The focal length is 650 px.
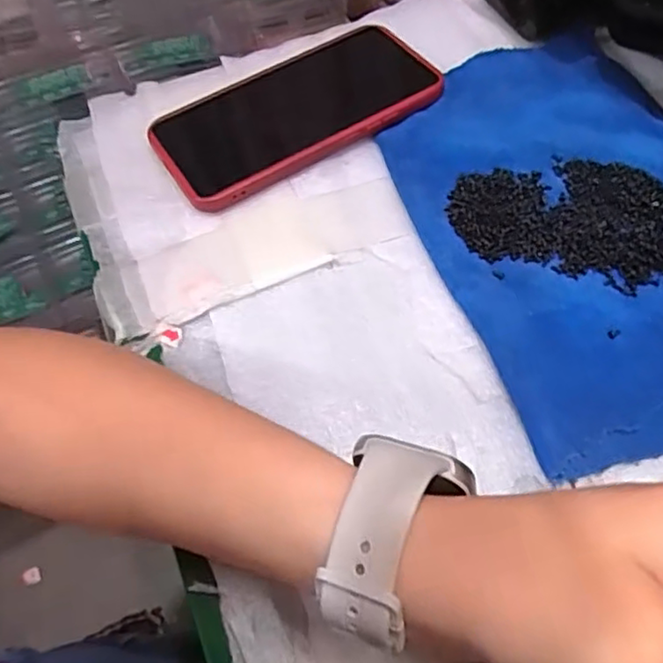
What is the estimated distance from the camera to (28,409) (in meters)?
0.248

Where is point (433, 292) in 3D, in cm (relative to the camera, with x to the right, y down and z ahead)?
(5.1, -2.0, 32.1)

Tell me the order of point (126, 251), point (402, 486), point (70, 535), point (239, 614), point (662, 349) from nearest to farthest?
point (402, 486) → point (239, 614) → point (662, 349) → point (126, 251) → point (70, 535)

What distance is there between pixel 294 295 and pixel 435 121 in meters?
0.136

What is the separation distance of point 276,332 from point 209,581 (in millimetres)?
112

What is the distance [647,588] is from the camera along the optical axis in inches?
6.37

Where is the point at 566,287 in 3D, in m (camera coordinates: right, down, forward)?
(0.115, -0.021, 0.312)

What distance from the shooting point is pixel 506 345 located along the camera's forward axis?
11.69 inches

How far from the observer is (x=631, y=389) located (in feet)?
0.932

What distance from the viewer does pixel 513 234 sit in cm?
32.4

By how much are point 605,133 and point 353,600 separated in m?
0.293

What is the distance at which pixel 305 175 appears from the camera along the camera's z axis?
35.5 cm

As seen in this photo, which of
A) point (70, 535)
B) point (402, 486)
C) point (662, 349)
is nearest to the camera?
point (402, 486)

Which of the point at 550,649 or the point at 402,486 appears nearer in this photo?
the point at 550,649

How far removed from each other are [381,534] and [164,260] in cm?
20.8

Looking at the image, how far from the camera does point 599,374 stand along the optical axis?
0.288 meters

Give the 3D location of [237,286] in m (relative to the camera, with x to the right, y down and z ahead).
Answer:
(-0.046, -0.023, 0.322)

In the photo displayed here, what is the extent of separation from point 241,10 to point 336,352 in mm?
1210

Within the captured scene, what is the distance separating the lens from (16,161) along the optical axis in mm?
777

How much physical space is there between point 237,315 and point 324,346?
4.6cm

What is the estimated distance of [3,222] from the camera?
0.718 metres

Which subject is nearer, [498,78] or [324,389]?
[324,389]

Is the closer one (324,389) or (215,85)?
(324,389)
